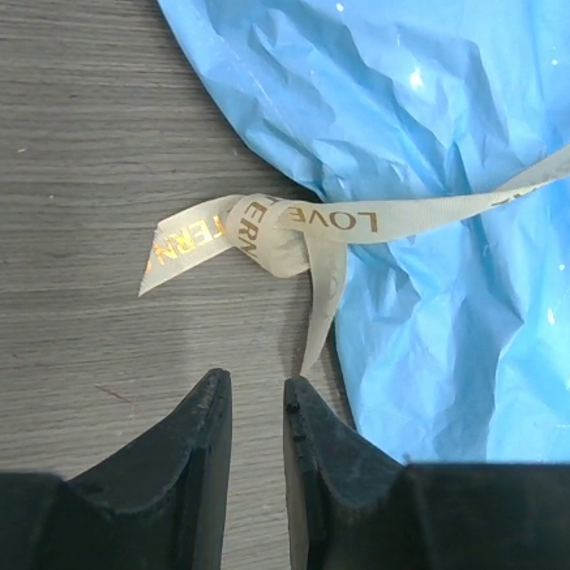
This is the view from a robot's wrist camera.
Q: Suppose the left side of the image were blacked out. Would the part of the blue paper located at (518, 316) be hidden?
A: no
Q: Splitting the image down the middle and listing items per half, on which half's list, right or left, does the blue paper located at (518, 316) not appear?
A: left
